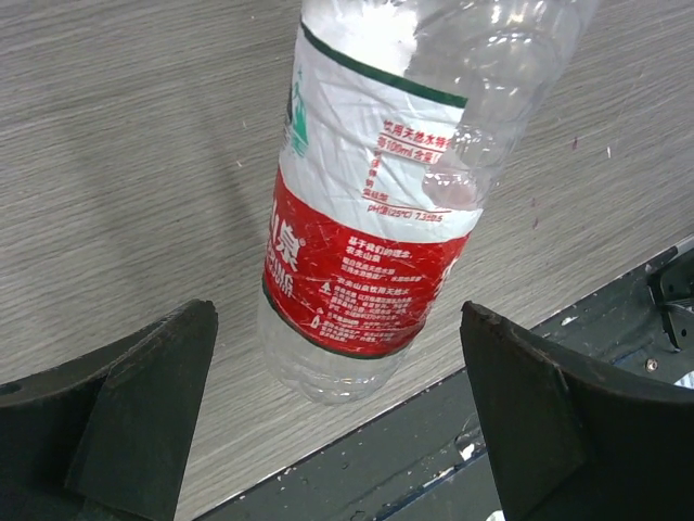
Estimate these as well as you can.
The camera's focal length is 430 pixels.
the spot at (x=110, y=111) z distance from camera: 21.8 cm
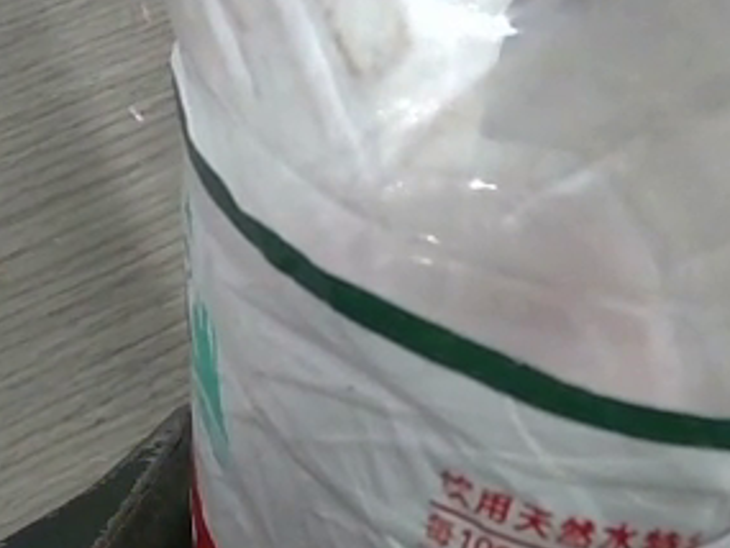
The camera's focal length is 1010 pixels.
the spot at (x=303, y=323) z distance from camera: 7.0 cm
